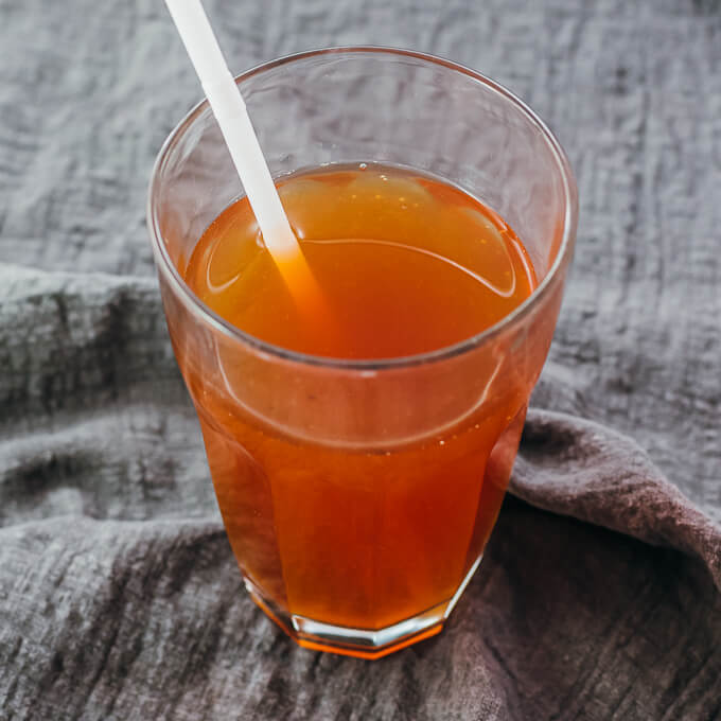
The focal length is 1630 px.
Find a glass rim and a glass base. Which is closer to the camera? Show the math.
Glass rim: pixel (366, 364), depth ≈ 32.5 cm
Glass base: pixel (359, 637), depth ≈ 42.4 cm
Comparison: 32.5 < 42.4
Answer: glass rim
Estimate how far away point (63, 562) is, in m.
0.42
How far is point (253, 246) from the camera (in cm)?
38.7
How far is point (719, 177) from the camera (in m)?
0.52
